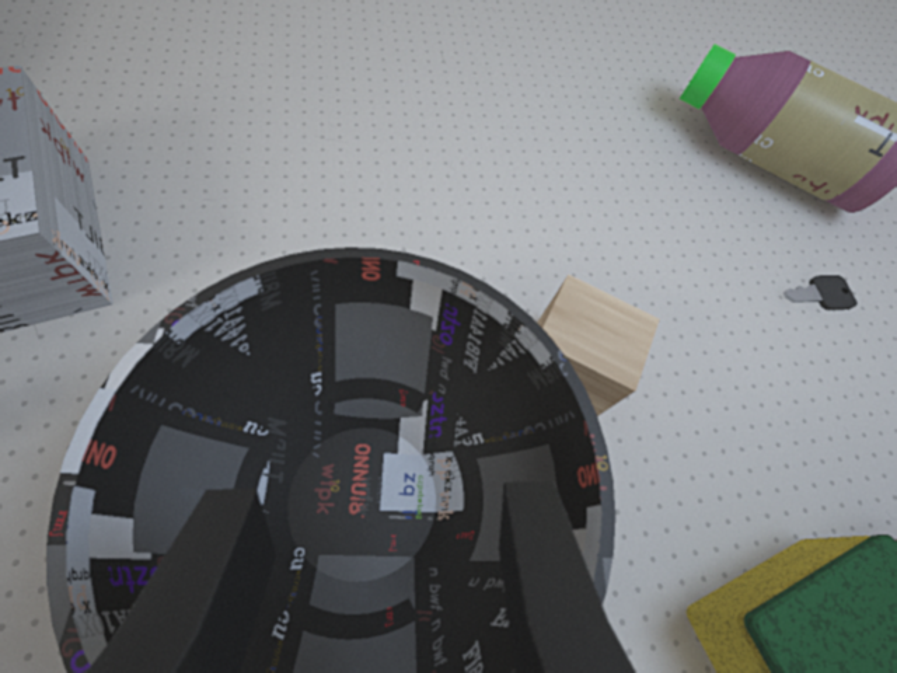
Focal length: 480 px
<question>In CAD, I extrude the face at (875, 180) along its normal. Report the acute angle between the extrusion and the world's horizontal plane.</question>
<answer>13°</answer>
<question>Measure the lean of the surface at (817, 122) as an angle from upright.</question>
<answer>37°</answer>
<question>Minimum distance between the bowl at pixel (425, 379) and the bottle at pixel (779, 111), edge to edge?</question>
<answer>202 mm</answer>
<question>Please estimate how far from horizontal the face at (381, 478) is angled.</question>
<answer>0°</answer>
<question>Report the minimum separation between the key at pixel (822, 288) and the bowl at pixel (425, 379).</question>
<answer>170 mm</answer>
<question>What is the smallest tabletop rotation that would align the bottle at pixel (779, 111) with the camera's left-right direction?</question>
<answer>32°</answer>
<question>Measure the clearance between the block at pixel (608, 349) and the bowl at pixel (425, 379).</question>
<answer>18 mm</answer>
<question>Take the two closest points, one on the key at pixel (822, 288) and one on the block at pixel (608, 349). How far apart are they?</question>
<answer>103 mm</answer>
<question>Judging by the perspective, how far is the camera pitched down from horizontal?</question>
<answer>63°</answer>
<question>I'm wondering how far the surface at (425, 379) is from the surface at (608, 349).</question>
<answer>67 mm</answer>
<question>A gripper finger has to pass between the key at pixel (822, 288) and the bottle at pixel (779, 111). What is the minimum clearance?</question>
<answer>40 mm</answer>
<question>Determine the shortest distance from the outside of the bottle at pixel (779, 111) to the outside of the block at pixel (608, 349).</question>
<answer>149 mm</answer>
